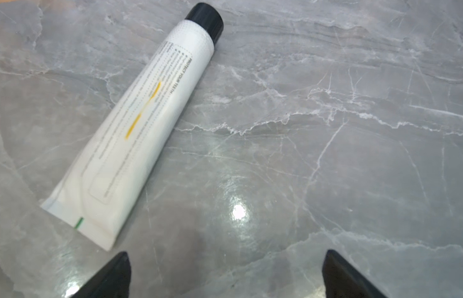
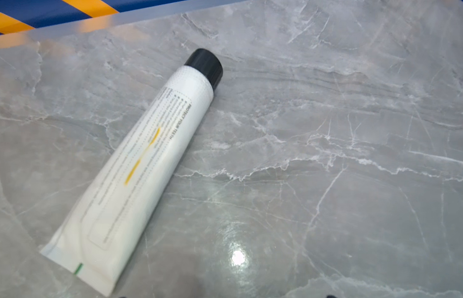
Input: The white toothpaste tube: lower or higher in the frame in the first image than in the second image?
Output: higher
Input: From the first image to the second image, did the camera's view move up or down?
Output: up
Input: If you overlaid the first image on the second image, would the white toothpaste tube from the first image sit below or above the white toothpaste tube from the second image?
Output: above
